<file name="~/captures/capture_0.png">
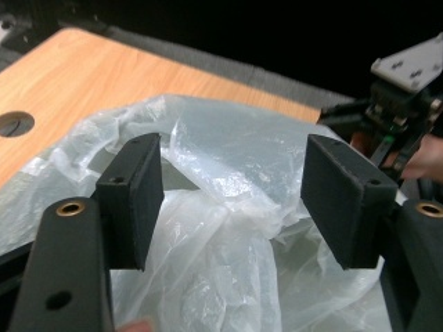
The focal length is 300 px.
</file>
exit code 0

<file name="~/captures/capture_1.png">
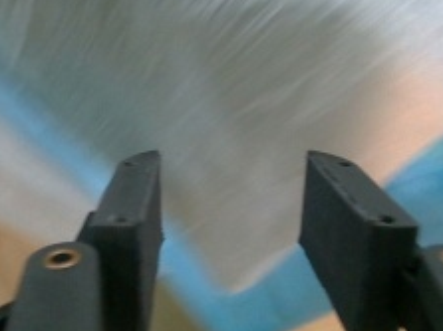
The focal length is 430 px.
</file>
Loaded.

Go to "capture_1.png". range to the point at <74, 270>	65 mm
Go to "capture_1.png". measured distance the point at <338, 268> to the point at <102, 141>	103 mm
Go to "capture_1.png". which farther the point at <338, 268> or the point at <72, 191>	the point at <72, 191>
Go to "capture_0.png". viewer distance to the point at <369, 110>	331 mm
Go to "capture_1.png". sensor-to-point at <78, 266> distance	66 mm
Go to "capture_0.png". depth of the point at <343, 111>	356 mm
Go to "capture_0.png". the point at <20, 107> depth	411 mm
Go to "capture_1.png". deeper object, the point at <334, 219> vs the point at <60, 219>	the point at <60, 219>
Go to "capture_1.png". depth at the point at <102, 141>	159 mm
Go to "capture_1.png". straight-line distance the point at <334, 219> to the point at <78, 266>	51 mm
